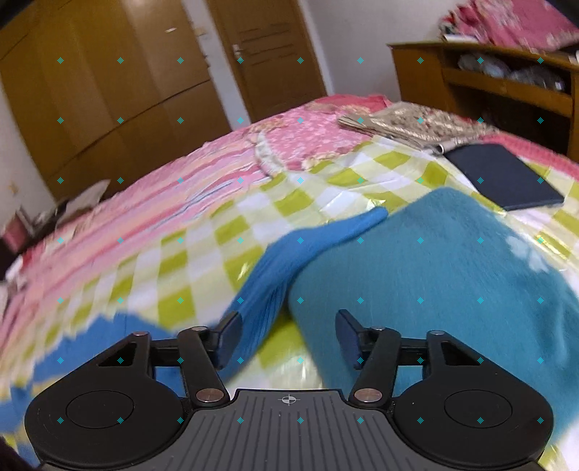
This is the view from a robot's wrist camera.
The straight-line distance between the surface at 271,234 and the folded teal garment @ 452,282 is 259 mm.
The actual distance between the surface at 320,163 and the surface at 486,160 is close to 329 mm.
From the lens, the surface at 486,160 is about 370 mm away.
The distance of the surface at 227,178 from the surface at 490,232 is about 572 mm.
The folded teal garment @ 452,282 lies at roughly 158 mm from the camera.
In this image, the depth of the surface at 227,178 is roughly 625 mm.
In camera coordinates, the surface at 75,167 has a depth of 1617 mm.
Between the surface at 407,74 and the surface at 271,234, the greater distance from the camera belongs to the surface at 407,74.
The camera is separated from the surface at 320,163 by 530 mm.
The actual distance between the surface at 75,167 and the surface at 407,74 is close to 2423 mm.
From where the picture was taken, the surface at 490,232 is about 174 mm away.
